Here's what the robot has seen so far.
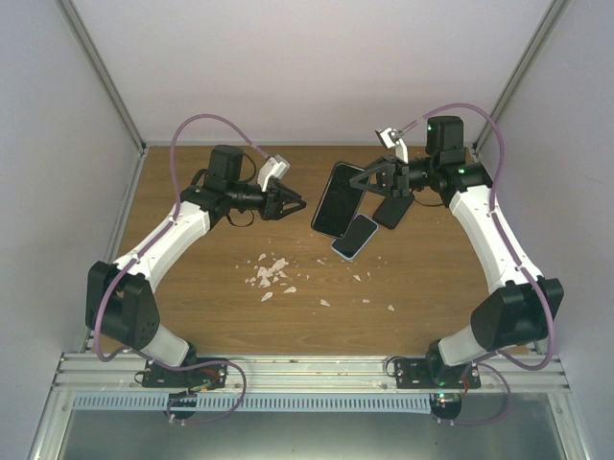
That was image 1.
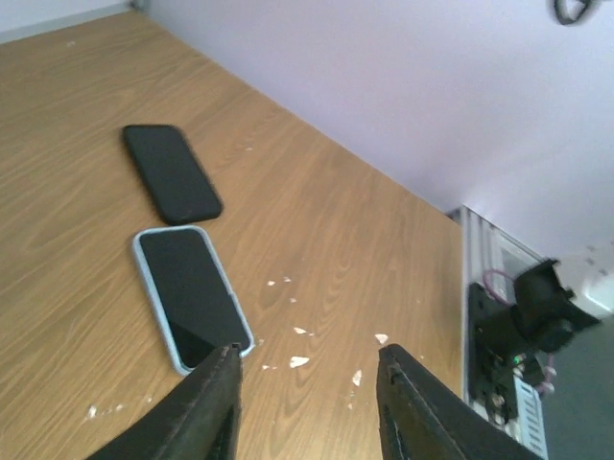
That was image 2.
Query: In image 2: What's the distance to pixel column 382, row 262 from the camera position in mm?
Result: 535 millimetres
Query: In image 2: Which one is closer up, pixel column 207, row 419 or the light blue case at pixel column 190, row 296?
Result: pixel column 207, row 419
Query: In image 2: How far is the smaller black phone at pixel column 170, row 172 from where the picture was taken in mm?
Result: 438 millimetres
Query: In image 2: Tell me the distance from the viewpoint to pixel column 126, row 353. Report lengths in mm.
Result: 312 millimetres
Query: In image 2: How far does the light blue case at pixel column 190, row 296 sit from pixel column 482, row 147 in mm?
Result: 566 millimetres
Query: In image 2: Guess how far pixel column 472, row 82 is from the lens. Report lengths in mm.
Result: 603 millimetres
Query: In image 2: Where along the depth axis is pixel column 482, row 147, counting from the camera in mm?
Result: 665 millimetres
